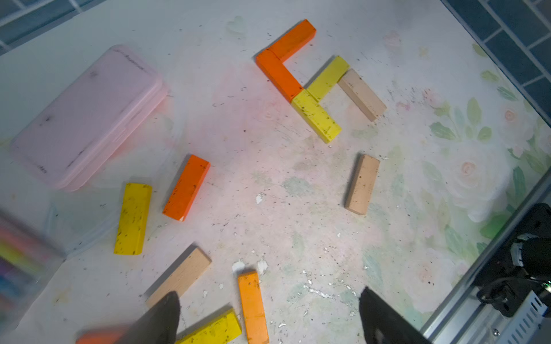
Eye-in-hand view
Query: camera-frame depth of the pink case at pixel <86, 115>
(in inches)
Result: About 10.1 inches.
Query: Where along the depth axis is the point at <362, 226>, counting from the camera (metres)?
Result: About 0.311 metres from the camera.
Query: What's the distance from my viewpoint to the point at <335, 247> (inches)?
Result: Depth: 11.8 inches.
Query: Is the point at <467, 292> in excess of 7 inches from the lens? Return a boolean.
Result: true
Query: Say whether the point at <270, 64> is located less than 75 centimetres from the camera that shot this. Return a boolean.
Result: true
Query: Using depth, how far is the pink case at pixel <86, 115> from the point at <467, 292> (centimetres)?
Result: That's roughly 62.5 centimetres.
